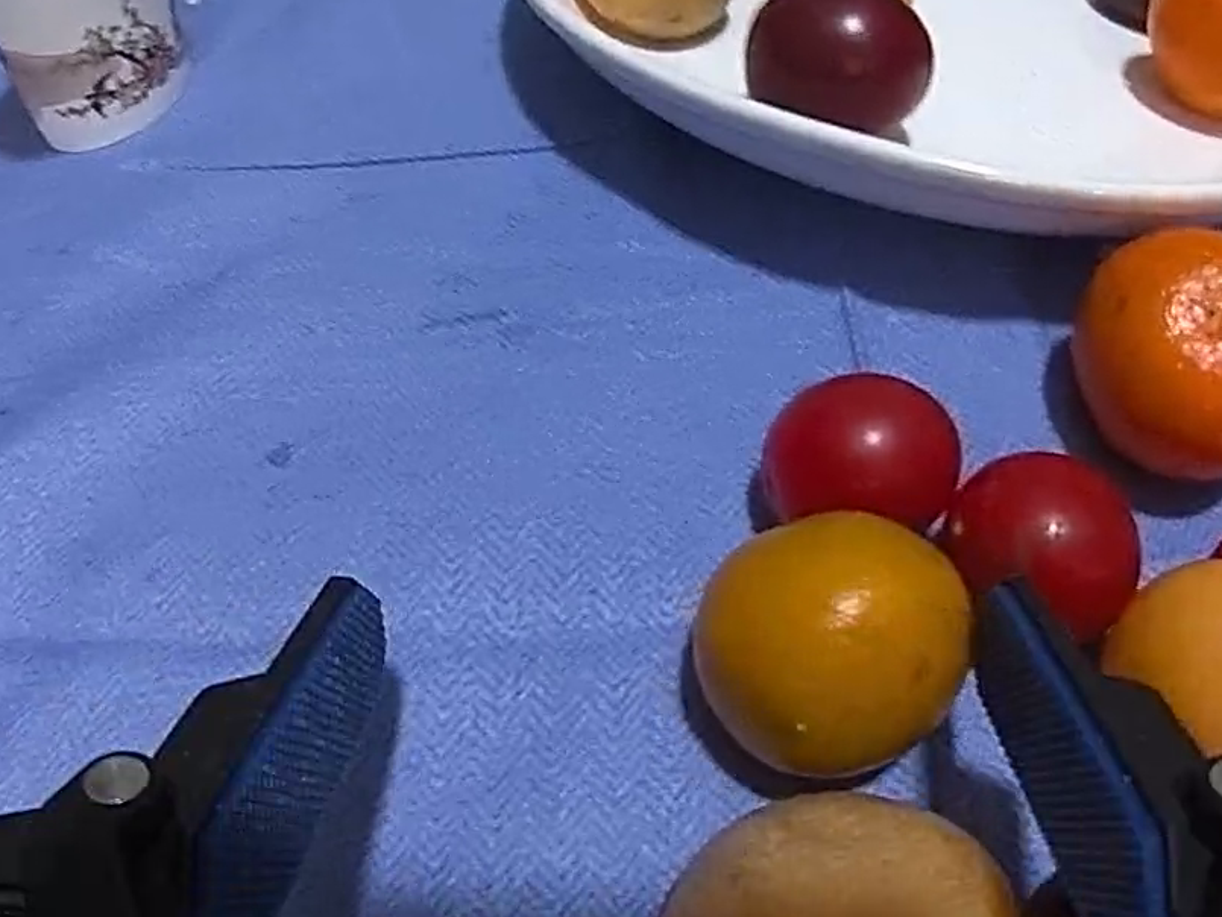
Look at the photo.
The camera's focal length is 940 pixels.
**Is less or more of the yellow-orange fruit at 831,641 found on the photo's right half than on its left half? Answer in JSON.**
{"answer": "more"}

**Suppose the photo fades out column by column, beginning on the right. Is the yellow-orange fruit at 831,641 gone before the middle of the picture? Answer in JSON.**
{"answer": "yes"}

